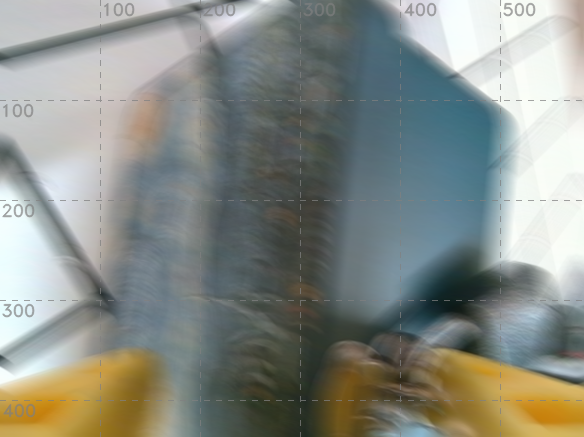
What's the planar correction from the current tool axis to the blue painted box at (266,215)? 0.5 centimetres left, 3.5 centimetres up
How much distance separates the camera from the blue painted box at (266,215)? About 8.9 centimetres
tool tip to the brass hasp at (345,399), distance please About 2.1 centimetres
